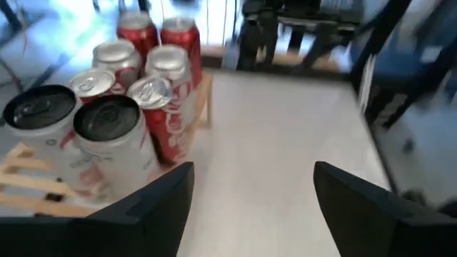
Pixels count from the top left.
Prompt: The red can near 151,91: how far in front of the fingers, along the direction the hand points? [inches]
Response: About 6.3 inches, forward only.

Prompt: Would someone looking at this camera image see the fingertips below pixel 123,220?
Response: No.

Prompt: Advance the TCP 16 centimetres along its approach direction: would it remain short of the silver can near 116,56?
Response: yes

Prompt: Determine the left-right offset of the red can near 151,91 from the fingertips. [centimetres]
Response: Approximately 9.9 centimetres to the left.

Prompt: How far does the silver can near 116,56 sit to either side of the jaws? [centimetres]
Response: Roughly 16.1 centimetres to the left.

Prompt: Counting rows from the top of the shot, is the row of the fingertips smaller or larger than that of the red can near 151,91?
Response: The row number is larger for the fingertips.

